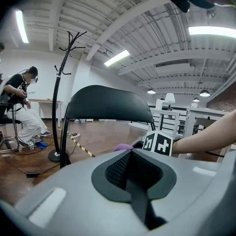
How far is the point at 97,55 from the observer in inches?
96.57

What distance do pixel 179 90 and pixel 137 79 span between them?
3.11 m

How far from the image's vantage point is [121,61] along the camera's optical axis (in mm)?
2756

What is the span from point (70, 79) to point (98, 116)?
3.14 metres

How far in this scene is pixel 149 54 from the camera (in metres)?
1.94

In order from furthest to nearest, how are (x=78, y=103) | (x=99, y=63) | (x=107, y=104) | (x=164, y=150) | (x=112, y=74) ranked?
(x=112, y=74) > (x=99, y=63) > (x=107, y=104) > (x=78, y=103) > (x=164, y=150)

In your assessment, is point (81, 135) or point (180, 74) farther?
point (180, 74)

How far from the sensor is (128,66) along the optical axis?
9.801 feet

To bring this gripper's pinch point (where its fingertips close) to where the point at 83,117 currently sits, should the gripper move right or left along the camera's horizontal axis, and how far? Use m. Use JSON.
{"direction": "left", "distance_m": 0.170}

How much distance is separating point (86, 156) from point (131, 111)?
3.023 feet

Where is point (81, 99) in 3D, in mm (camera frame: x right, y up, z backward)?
(-163, 81, -292)

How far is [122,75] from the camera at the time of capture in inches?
149.78

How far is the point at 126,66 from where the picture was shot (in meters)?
3.08

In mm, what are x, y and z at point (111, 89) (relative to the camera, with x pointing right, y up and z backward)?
(-36, 151, -366)

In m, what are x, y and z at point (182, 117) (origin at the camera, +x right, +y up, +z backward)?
(3.201, 0.017, -2.575)

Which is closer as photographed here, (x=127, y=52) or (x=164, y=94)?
(x=127, y=52)

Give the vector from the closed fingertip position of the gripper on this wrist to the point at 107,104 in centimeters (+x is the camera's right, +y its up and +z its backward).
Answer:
(-7.8, 11.3, -22.0)

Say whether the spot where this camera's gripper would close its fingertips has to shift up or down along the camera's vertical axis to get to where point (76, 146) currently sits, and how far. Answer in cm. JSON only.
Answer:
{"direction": "down", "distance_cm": 42.3}

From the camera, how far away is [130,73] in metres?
3.64

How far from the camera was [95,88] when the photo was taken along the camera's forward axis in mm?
335

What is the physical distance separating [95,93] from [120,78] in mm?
4089

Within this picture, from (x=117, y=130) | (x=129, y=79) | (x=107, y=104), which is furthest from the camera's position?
(x=129, y=79)

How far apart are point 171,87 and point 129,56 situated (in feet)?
12.27

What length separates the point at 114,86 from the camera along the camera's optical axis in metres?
3.64

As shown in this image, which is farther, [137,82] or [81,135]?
[137,82]

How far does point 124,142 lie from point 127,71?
3.31 m

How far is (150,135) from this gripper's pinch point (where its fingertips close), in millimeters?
99
